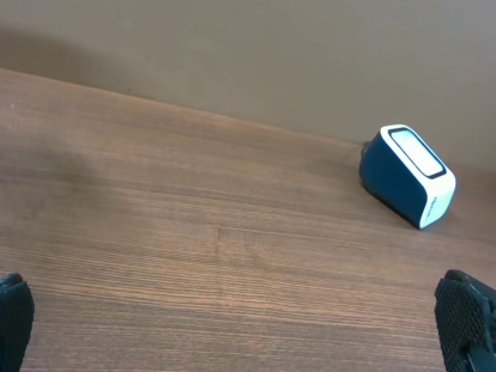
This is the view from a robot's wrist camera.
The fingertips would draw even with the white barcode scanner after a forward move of 352 millimetres.
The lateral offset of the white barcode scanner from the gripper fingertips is 214 millimetres to the right.
